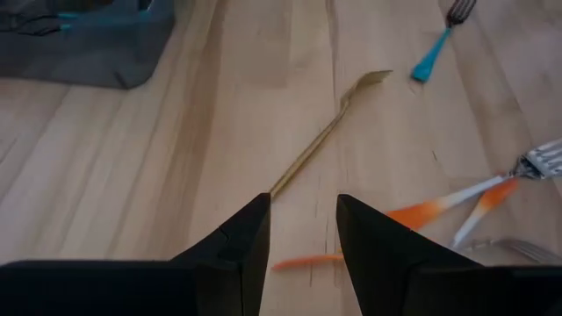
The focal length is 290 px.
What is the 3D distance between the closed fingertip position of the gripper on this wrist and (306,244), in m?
0.11

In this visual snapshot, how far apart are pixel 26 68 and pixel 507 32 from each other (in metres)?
0.52

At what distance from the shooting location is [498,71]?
0.30m

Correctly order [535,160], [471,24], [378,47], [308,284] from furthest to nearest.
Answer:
1. [471,24]
2. [378,47]
3. [535,160]
4. [308,284]

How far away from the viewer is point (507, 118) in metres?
0.27

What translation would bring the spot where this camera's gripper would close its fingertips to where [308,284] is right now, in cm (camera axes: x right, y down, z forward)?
(0.7, 6.6, 8.4)

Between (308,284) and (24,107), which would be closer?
(308,284)

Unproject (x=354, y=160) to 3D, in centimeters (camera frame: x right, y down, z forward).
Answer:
(6.1, 0.0, 24.2)

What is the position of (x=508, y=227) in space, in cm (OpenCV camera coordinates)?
(17.5, 5.2, 21.8)

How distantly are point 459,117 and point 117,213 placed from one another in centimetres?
31.0

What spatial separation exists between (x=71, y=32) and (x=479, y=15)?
462 mm

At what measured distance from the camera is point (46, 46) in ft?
0.91

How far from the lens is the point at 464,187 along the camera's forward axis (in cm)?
23.3

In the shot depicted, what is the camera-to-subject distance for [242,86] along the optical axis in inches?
10.95

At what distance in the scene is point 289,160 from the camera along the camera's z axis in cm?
24.0

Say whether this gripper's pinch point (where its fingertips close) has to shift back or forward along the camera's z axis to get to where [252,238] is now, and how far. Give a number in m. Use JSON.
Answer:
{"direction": "back", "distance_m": 0.040}

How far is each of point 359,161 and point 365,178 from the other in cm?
1.6

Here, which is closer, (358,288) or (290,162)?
(358,288)

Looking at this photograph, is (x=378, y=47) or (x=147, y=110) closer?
(x=147, y=110)

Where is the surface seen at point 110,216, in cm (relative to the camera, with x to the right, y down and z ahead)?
(-12.9, 4.2, 21.1)

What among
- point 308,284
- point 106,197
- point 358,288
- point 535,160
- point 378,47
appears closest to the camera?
point 358,288

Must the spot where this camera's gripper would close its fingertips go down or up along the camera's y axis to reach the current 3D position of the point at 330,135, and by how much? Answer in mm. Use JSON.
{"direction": "up", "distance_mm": 41}

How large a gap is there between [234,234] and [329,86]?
0.24m

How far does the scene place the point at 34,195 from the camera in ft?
0.71

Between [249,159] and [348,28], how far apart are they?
0.20m

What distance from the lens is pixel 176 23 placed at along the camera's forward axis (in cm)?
32.2

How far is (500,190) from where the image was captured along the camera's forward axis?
0.23m
